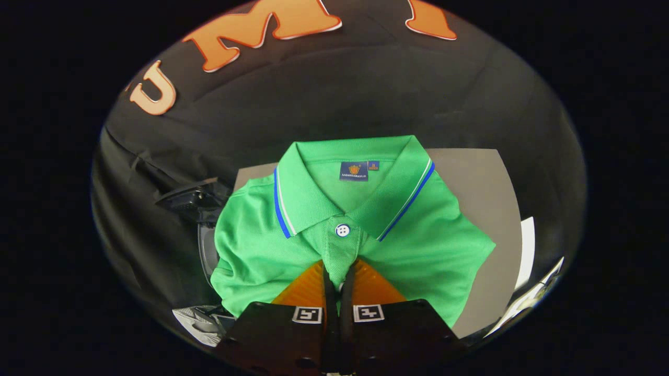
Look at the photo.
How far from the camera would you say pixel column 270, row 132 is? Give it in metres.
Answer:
0.623
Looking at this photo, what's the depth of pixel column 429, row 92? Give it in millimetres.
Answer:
427
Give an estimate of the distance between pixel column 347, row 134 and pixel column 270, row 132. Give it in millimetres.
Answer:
328
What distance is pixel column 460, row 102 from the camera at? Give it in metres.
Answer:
0.436
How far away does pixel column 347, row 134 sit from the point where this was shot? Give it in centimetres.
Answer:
67.5
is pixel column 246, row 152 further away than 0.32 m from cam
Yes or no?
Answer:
Yes.
